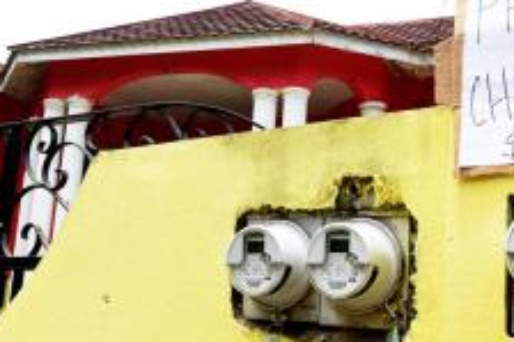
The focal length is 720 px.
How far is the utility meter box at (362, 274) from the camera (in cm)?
179.7
